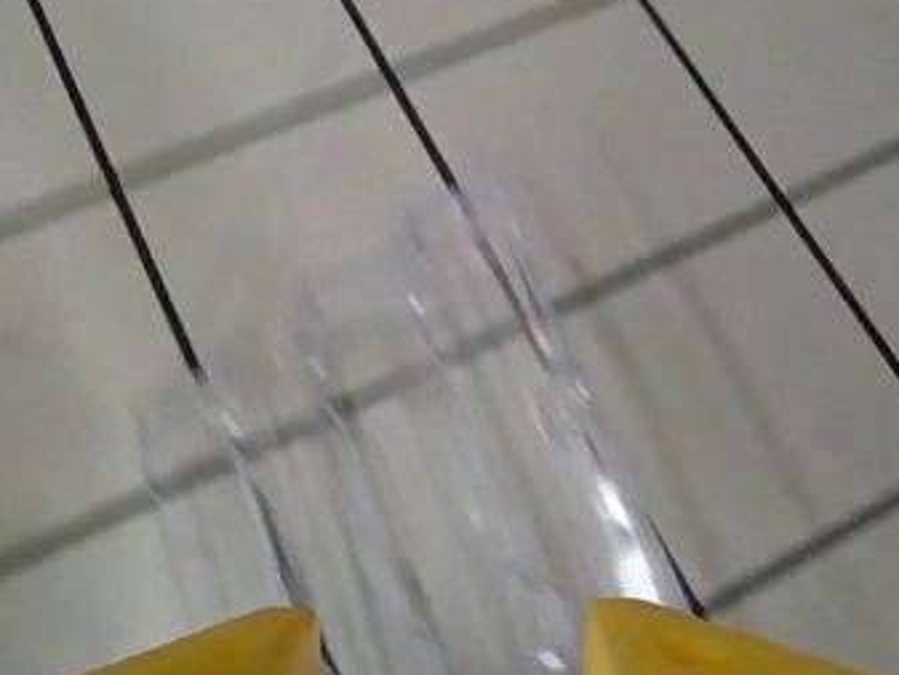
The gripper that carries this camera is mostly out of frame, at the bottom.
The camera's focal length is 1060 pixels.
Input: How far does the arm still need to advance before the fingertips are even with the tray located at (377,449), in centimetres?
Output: around 18.7 centimetres
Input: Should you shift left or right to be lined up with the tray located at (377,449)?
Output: left
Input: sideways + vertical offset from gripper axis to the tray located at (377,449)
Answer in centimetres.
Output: left: 1.7 centimetres, down: 11.4 centimetres
